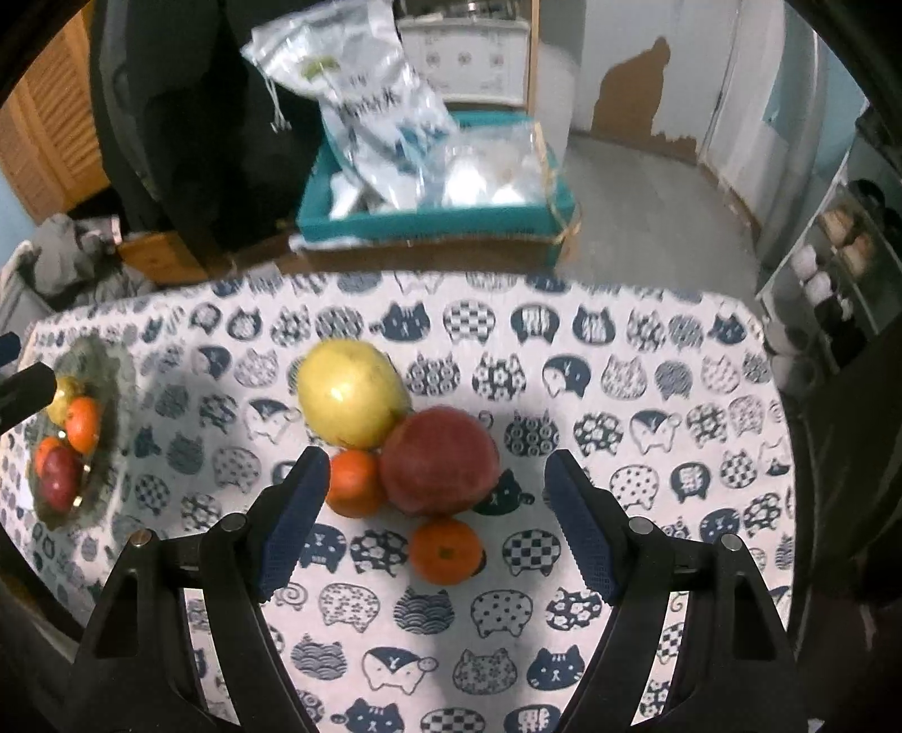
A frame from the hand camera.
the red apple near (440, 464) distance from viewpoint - 17.9 centimetres
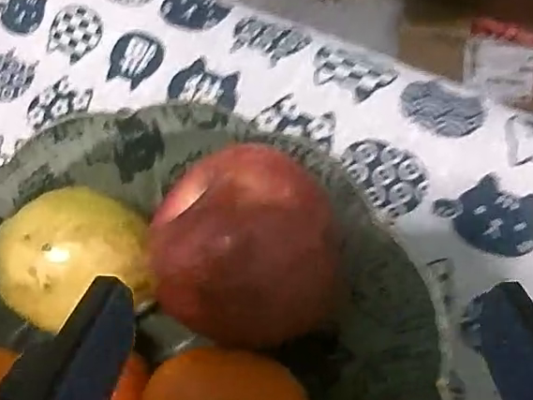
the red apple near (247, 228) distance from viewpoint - 18.1 centimetres
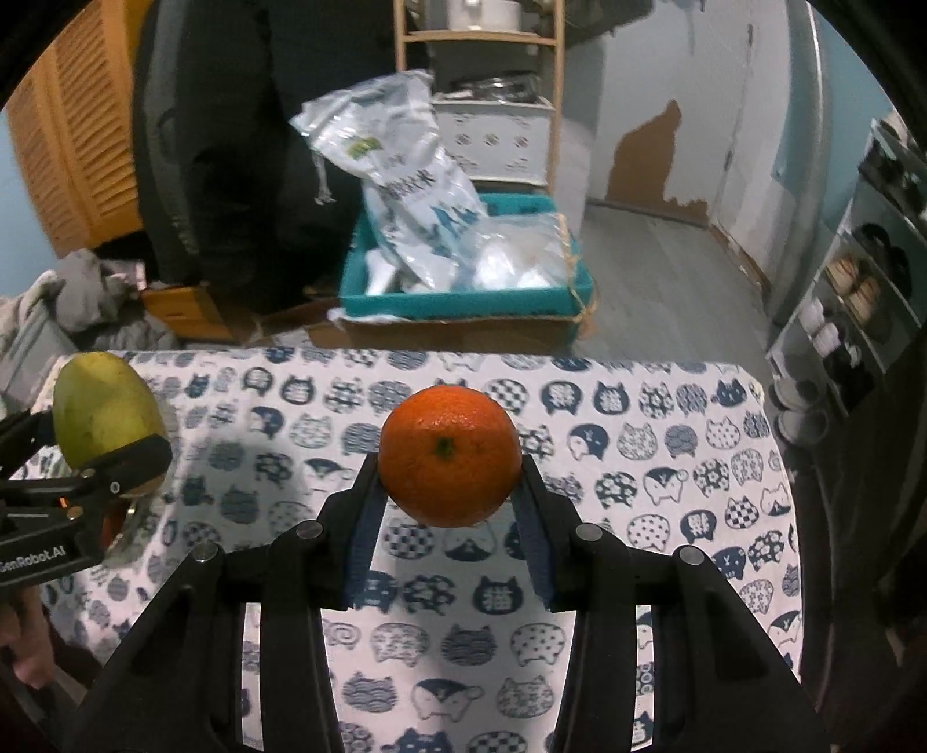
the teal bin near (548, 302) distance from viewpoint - 46.6 centimetres
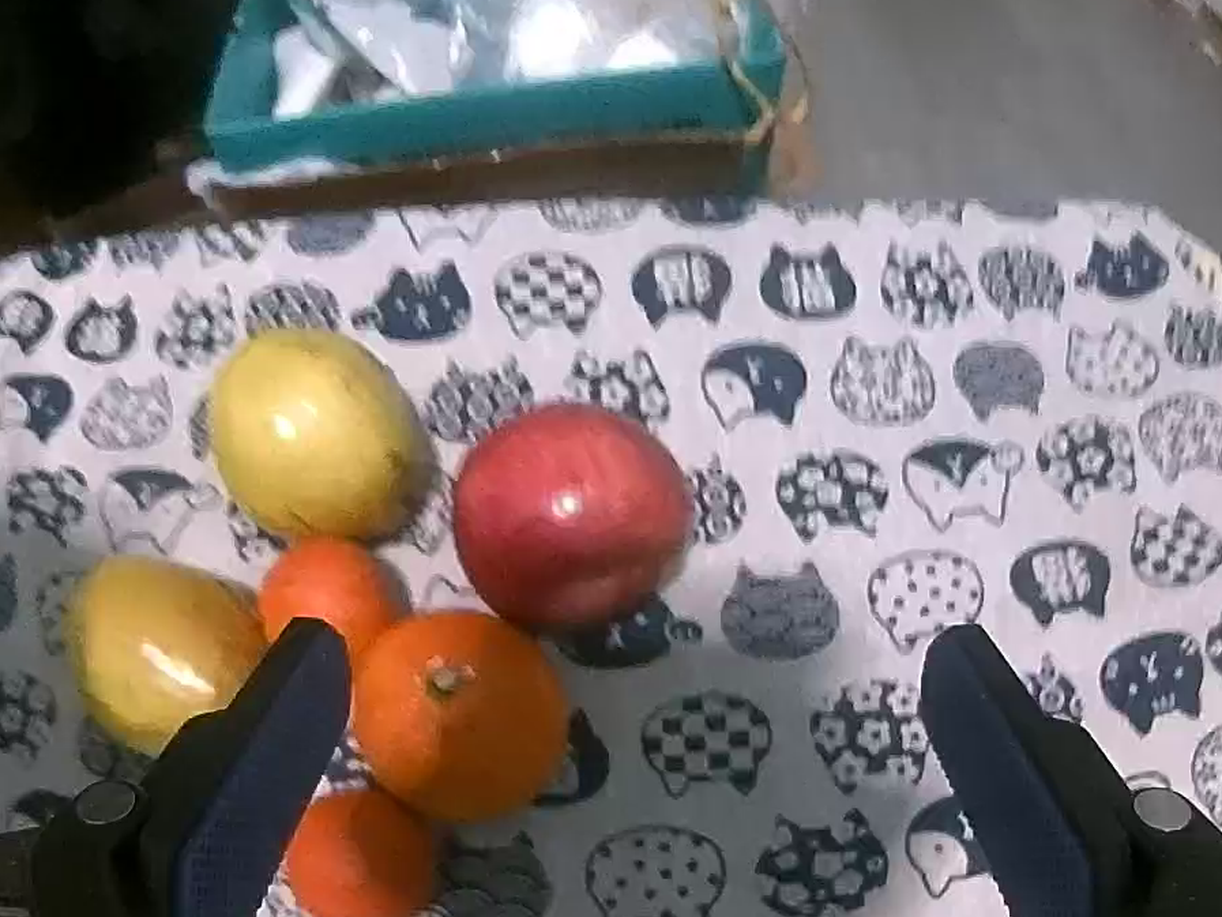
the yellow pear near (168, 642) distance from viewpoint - 20.8 centimetres
